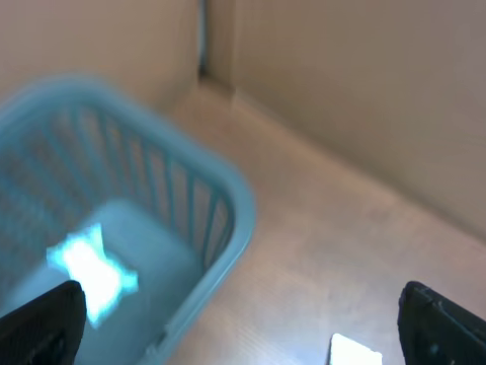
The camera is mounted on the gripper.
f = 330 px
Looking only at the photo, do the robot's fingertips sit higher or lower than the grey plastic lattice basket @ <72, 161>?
lower
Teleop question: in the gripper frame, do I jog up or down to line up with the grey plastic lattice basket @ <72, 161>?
down
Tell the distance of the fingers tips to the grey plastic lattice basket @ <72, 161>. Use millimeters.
~425 millimeters
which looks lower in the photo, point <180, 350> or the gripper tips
point <180, 350>
